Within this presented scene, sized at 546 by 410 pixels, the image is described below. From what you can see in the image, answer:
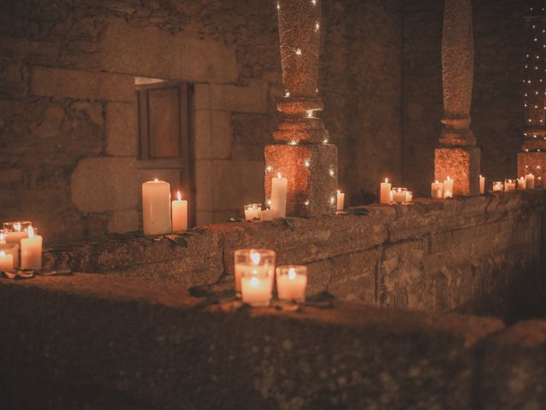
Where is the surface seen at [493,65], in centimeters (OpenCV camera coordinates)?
(287, -181, 822)

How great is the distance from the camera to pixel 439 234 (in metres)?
5.05

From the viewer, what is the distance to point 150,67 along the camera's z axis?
17.5ft

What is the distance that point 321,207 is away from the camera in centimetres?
404

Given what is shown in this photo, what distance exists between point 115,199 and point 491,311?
343 centimetres

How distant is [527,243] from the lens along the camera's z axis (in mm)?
6441

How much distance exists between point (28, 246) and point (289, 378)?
129cm

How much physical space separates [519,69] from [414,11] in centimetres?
163

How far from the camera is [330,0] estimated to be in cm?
729

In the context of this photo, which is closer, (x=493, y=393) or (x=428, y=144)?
(x=493, y=393)

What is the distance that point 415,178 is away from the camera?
8.77 metres

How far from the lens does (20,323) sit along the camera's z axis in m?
2.04

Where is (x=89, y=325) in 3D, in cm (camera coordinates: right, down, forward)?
(-55, 36, 189)

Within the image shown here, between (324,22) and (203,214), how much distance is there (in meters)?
2.81

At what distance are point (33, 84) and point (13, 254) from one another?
2393mm

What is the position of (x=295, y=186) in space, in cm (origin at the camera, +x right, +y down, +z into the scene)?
(14, -12, 400)

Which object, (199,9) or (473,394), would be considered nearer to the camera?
(473,394)

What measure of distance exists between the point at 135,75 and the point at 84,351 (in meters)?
3.71

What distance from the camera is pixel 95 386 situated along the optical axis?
191 centimetres

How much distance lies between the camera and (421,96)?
870 cm

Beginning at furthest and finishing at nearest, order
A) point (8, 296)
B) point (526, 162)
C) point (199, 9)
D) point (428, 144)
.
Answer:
1. point (428, 144)
2. point (526, 162)
3. point (199, 9)
4. point (8, 296)

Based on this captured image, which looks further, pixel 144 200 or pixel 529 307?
pixel 529 307

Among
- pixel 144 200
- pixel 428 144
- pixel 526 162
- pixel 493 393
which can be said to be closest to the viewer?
pixel 493 393
